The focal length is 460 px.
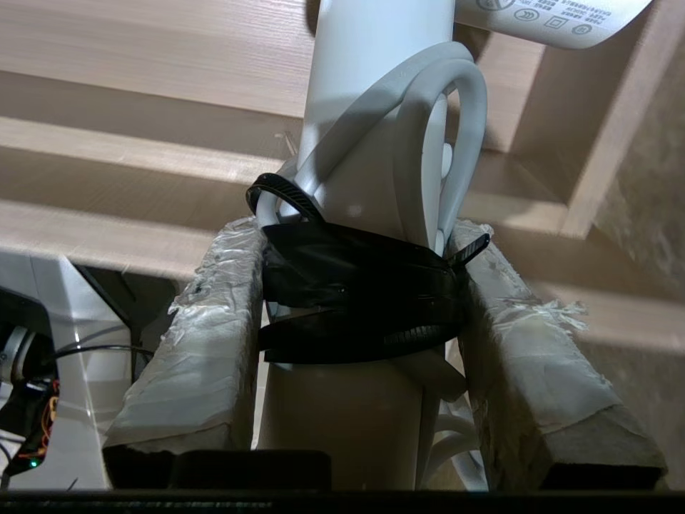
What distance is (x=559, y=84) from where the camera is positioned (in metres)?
0.33

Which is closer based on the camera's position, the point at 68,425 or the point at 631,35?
the point at 631,35

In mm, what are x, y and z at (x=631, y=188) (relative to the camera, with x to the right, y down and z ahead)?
(262, -62, 430)

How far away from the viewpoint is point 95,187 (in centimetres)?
25.7

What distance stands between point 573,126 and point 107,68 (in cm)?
35.7

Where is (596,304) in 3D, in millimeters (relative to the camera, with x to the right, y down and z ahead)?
(131, 25, 243)

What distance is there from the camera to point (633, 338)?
0.24 m

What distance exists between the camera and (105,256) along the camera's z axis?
21.9 cm

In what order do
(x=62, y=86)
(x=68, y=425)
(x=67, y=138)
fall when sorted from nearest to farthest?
1. (x=67, y=138)
2. (x=62, y=86)
3. (x=68, y=425)

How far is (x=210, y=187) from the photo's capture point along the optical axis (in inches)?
11.03

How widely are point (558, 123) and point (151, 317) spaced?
1.647 ft

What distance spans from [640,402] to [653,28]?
27.8cm

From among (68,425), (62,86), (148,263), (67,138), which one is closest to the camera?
(148,263)

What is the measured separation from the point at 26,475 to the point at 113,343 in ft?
0.96

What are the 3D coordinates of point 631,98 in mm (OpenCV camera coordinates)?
(162, -89, 266)

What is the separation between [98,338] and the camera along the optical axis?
1.707 feet

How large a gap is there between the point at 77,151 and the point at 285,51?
0.578ft

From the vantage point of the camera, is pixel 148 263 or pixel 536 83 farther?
pixel 536 83

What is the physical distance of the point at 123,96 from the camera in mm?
362

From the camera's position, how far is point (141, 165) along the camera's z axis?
28.8 cm

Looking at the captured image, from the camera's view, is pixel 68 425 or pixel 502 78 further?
pixel 68 425

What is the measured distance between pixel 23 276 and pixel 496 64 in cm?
50.6

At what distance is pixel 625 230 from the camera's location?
1.406ft
